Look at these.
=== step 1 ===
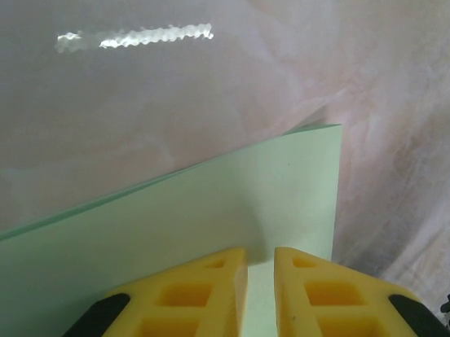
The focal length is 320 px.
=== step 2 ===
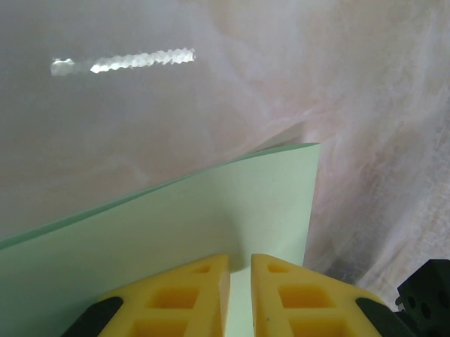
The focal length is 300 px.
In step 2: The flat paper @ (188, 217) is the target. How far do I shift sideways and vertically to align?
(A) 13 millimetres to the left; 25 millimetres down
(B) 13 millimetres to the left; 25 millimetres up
B
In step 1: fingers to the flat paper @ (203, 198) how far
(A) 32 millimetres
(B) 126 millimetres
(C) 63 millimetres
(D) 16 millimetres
A
